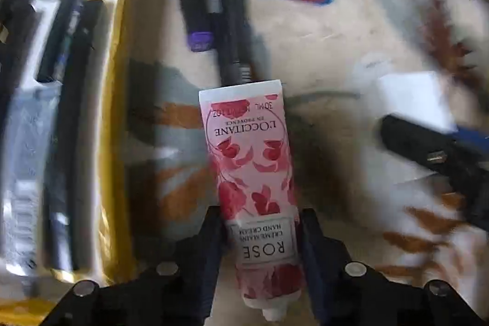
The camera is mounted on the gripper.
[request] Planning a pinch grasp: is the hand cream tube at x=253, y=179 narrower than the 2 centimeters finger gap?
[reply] No.
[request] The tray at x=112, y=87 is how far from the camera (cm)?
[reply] 10.5 centimeters.
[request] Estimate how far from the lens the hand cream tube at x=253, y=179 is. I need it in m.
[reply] 0.112 meters.
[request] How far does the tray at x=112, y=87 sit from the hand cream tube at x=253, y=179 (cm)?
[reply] 7.0 centimeters.
